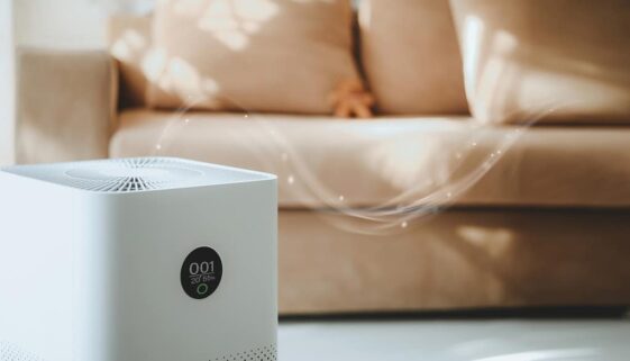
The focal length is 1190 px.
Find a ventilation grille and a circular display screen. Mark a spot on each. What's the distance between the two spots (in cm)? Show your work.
Ventilation grille: pixel (131, 174), depth ≈ 133.3 cm
Circular display screen: pixel (201, 272), depth ≈ 128.6 cm
Difference across the image ≈ 13.4 cm
Depth difference = 133.3 - 128.6 = 4.7 cm
Straight-line distance = √(difference across the image² + depth difference²) = √(13.4² + 4.7²) = 14.2 cm
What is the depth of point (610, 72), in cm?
192.5
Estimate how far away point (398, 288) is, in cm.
177.9
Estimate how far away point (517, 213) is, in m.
1.793
